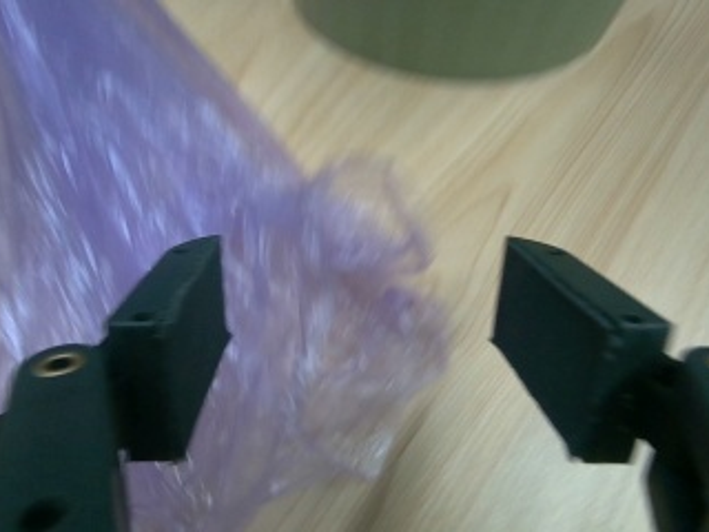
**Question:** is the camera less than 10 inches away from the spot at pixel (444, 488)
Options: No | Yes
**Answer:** Yes

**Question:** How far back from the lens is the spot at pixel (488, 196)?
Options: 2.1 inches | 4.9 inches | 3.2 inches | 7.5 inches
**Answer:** 7.5 inches

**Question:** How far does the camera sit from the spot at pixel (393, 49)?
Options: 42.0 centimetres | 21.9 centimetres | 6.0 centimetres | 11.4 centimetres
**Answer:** 21.9 centimetres

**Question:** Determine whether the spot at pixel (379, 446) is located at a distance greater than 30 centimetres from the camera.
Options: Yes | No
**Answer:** No

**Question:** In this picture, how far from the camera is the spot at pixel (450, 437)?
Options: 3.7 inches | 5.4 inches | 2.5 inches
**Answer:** 5.4 inches

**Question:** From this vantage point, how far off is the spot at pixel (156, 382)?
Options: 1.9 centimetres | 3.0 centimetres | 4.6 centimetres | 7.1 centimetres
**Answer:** 7.1 centimetres

